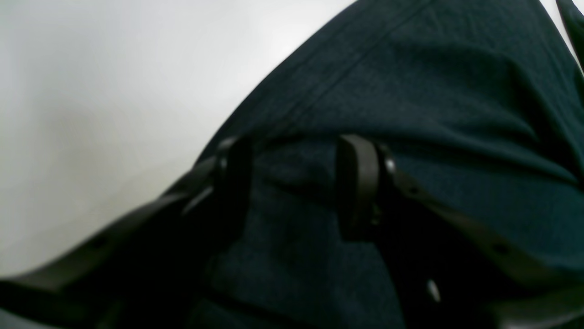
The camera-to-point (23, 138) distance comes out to 9cm.
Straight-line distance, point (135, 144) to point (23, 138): 4cm.
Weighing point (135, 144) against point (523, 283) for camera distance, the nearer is point (523, 283).
